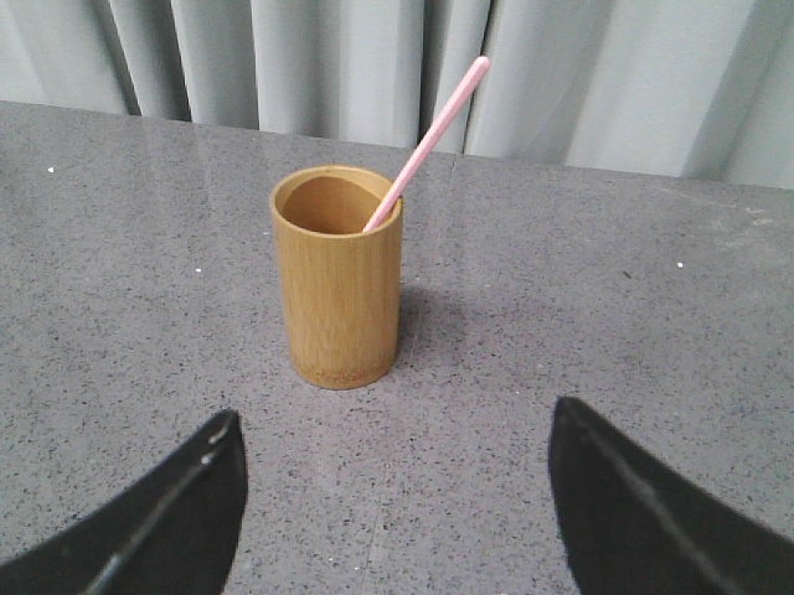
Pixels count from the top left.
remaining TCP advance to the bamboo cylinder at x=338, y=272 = 22.7 cm
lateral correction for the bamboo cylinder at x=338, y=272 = left
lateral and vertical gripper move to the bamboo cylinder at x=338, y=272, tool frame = left: 3.6 cm and down: 4.4 cm
